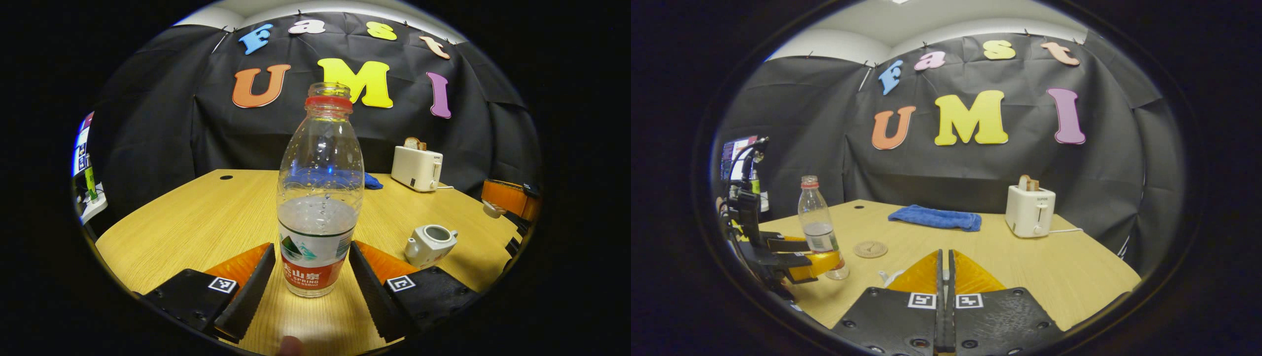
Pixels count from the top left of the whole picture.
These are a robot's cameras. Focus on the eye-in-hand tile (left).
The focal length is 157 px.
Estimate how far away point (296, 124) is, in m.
0.582
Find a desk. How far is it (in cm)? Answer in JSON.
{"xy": [187, 218], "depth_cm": 24.1}
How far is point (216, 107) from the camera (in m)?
0.565
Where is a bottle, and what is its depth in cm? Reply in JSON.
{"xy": [320, 197], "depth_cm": 9.1}
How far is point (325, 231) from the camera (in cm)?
9.5
